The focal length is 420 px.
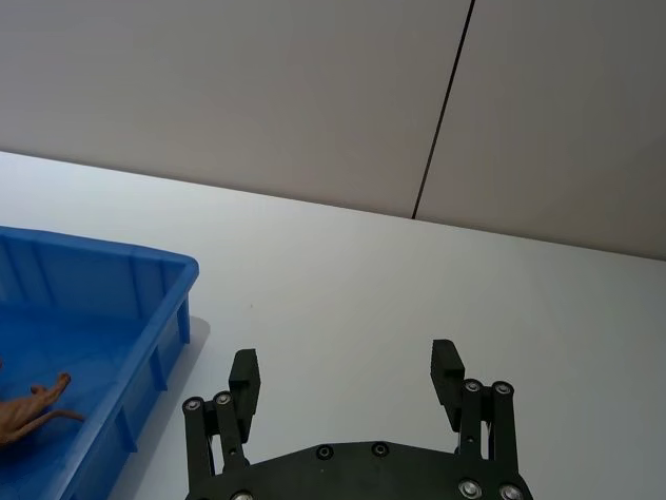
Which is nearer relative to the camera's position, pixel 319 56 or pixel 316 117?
pixel 319 56

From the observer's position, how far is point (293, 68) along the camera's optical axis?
46.5 centimetres

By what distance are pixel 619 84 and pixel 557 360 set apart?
11.99 inches

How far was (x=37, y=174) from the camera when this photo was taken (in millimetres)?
508

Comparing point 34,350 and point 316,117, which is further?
point 316,117

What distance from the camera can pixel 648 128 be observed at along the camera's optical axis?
46.5 cm

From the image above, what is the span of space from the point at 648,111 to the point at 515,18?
0.612 ft

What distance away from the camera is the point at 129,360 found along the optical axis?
0.231 meters

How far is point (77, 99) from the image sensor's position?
0.505 meters

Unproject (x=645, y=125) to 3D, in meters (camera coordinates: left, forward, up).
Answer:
(-0.352, 0.464, 0.141)

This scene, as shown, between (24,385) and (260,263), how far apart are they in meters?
0.217

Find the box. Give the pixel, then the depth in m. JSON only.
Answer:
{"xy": [104, 251], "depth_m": 0.308}

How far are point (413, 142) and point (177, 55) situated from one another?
0.290 metres

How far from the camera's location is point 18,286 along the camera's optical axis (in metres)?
0.327

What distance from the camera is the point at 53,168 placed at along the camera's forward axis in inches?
20.64

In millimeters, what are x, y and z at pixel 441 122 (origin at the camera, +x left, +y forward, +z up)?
(-127, 488, 150)

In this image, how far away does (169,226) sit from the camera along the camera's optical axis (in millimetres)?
460

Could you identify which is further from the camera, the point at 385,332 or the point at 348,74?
the point at 348,74
